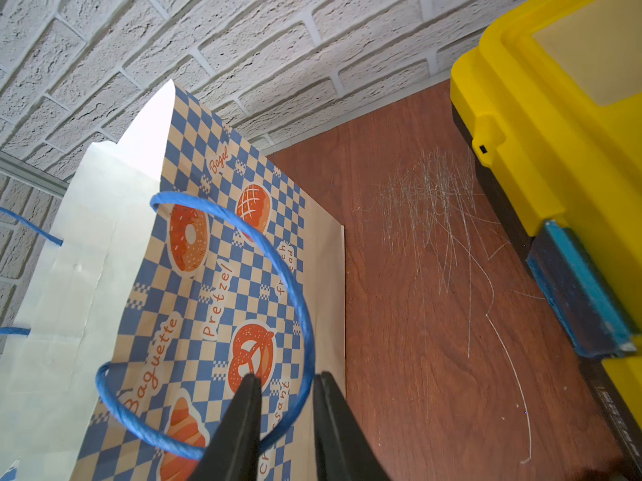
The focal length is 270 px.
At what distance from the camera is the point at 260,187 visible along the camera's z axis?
0.250 meters

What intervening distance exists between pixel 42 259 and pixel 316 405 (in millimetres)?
266

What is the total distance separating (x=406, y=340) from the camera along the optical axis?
318mm

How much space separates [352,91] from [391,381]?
416 mm

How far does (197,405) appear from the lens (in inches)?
6.49

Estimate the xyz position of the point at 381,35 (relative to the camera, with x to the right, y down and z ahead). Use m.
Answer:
(0.085, -0.274, 0.395)

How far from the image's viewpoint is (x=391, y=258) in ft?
1.176

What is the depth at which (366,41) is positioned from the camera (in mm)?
401

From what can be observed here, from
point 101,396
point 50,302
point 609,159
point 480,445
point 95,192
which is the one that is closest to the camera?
point 101,396

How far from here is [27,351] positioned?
18.9 centimetres

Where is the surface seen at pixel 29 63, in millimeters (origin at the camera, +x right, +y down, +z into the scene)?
(-484, -276, 392)

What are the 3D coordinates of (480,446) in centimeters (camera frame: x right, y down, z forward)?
(14.1, 17.2, 26.3)

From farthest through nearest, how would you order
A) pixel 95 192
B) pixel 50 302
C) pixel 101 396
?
pixel 95 192 → pixel 50 302 → pixel 101 396

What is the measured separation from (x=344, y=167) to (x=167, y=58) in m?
0.326

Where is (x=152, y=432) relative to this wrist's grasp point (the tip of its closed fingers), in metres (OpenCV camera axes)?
(-0.070, 0.036, 0.027)

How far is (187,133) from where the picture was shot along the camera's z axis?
18.5cm

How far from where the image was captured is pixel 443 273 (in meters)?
0.327

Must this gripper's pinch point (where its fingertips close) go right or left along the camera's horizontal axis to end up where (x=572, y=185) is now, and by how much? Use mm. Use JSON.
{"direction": "right", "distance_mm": 137}

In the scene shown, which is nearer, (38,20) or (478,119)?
(478,119)

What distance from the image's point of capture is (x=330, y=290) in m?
0.330

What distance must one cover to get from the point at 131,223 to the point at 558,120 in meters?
0.352

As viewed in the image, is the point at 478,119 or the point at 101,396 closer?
the point at 101,396

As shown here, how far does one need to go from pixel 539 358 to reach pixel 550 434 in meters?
0.055

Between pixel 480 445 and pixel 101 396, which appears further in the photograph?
pixel 480 445

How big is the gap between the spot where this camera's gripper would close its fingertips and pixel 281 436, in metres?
0.016

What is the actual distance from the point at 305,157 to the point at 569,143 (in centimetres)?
38.5

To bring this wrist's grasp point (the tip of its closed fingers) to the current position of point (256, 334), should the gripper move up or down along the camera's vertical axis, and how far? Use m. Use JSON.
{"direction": "down", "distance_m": 0.022}
